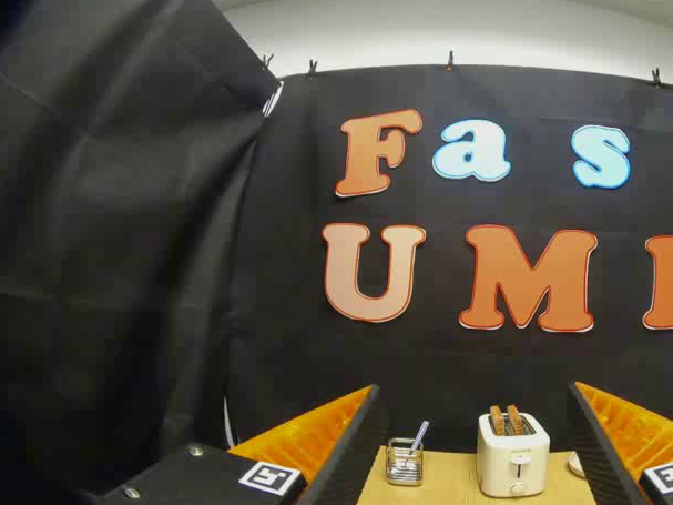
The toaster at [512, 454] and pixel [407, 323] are 0.436 m apart.
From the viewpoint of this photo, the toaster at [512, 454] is 0.464 m away.
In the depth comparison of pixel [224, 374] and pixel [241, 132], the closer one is pixel [224, 374].
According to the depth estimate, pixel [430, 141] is 0.978 m from the camera.
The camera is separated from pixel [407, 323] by 0.842 m.
